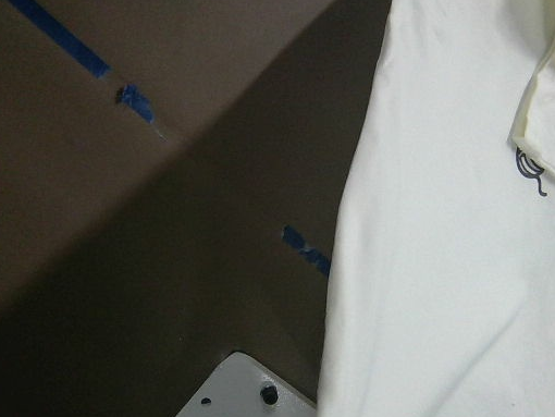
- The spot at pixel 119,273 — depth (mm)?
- 320 mm
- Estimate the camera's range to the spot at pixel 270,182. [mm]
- 331 mm
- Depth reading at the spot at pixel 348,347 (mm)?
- 172 mm
